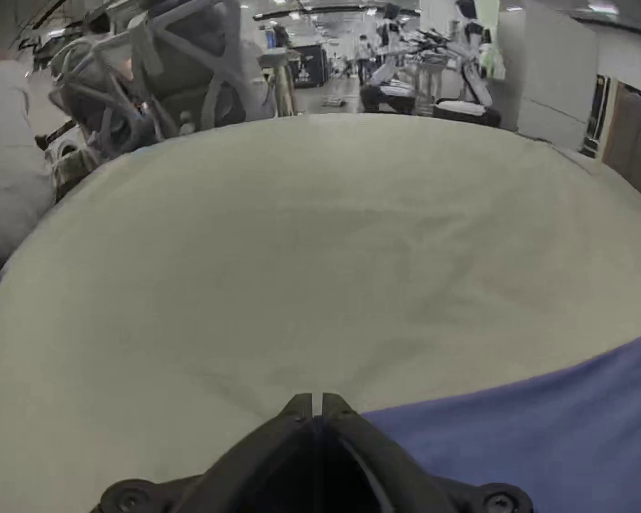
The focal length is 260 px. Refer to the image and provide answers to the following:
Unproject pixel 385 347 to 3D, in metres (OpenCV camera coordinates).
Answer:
(0.038, 0.052, 0.142)

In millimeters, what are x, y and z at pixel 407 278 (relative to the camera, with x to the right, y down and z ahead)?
(64, 16, 184)

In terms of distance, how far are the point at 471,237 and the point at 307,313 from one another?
169mm

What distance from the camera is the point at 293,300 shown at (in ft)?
0.57

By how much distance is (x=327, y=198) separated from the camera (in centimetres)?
28.4

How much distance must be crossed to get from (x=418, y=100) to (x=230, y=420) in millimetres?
3949

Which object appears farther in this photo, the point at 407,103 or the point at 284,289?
the point at 407,103

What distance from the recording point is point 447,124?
1.999ft

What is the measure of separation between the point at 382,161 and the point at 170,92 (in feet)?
2.68

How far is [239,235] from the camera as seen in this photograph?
24.2 centimetres

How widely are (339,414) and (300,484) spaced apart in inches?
1.14

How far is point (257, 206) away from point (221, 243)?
70 mm

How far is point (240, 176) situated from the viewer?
36.0 centimetres

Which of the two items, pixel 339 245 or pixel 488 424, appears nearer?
pixel 488 424

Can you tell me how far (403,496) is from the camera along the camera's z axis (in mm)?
42

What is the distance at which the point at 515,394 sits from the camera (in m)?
0.11

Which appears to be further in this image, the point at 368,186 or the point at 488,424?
the point at 368,186

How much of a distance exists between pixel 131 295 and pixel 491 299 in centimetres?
29.5

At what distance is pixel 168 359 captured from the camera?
0.466 feet

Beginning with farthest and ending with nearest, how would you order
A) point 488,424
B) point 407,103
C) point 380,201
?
1. point 407,103
2. point 380,201
3. point 488,424

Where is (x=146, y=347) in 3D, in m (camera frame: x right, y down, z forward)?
(-0.123, 0.061, 0.150)

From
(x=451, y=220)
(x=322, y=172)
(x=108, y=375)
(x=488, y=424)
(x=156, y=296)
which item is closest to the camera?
(x=488, y=424)

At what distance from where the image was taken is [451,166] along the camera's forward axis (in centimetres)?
35.3
